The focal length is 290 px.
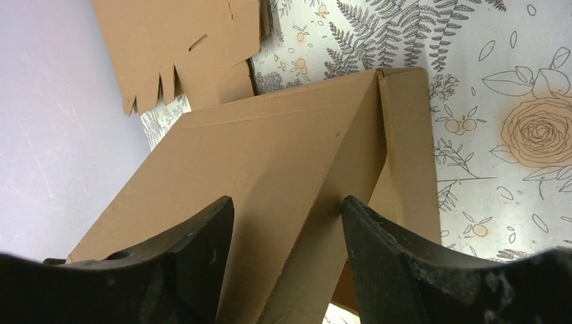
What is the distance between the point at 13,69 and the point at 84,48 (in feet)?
0.48

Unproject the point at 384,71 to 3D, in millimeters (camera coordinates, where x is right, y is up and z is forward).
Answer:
(54, 53, 164)

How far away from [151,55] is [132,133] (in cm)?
33.0

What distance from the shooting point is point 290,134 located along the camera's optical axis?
17.2 cm

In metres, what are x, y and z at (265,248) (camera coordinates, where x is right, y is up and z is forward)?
(-0.010, -0.036, 0.128)

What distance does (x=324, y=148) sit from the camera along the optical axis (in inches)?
5.80

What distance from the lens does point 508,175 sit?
18.4 cm

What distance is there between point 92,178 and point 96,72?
0.26 meters

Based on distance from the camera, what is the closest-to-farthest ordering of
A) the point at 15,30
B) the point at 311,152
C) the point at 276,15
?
the point at 311,152 < the point at 276,15 < the point at 15,30

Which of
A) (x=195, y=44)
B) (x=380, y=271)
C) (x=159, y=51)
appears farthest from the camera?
(x=159, y=51)

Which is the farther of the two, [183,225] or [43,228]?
[43,228]

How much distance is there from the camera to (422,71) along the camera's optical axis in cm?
19.6

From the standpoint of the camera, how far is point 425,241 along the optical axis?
0.281ft

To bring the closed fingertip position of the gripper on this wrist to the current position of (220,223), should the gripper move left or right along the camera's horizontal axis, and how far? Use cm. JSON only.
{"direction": "left", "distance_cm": 2.7}

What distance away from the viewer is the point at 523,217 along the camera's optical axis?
0.18 m

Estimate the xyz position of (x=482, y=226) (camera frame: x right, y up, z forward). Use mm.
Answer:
(136, -43, 203)

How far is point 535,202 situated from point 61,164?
836mm

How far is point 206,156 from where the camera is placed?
214mm

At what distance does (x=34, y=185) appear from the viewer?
0.64 m

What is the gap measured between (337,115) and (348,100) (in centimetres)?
1.1

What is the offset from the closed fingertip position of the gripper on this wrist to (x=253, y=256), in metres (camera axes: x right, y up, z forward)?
(-0.015, -0.022, -0.020)

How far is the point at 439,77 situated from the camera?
0.20 m

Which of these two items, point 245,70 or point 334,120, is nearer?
point 334,120

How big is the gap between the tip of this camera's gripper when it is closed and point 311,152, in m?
0.03

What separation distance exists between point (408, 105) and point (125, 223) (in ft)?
0.72

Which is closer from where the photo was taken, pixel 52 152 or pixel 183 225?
pixel 183 225

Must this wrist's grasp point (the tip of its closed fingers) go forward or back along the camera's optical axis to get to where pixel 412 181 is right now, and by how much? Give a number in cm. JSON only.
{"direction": "forward", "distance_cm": 3.6}
